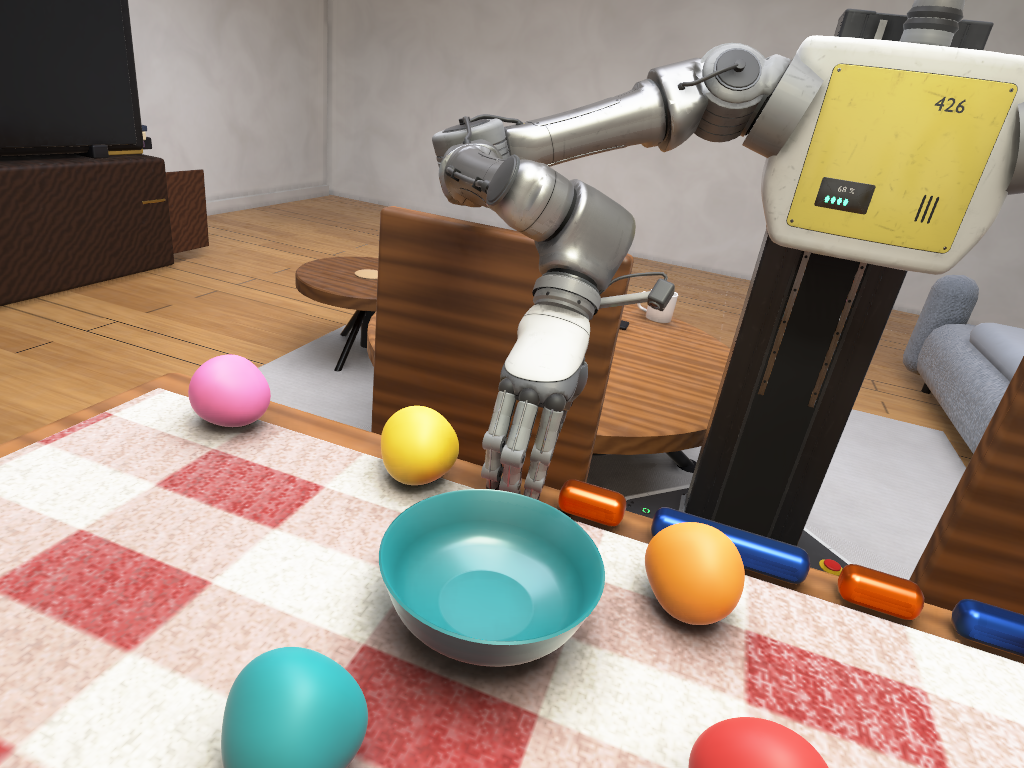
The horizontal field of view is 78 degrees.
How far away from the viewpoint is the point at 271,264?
362.7cm

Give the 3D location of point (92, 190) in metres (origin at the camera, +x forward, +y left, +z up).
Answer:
(2.842, 1.893, 0.873)

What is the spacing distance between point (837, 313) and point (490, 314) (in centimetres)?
62.1

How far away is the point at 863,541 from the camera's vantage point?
185.7cm

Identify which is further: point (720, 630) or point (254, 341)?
point (254, 341)

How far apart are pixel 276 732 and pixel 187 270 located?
353.6 centimetres

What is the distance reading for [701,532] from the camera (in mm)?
444

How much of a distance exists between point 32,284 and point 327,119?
345.9 cm

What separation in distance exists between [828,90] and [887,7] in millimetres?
4216

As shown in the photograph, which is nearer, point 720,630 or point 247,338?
point 720,630

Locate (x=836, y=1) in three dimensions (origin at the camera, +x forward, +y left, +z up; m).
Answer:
(4.077, -2.100, 2.476)

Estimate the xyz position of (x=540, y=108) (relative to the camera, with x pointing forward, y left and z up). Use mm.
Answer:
(4922, -223, 2153)

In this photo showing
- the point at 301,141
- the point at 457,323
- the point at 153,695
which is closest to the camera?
the point at 153,695

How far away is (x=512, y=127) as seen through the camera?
86.4cm

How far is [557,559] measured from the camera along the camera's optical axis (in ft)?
1.530

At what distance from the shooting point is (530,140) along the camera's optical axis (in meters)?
0.858

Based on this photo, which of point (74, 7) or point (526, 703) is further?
point (74, 7)

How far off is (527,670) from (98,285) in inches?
129.88

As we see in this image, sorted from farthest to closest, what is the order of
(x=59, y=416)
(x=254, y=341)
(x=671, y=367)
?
(x=254, y=341), (x=59, y=416), (x=671, y=367)

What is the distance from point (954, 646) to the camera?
0.469 m

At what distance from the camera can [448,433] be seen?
1.814ft

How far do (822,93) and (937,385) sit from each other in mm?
2401

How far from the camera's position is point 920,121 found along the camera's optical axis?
32.20 inches
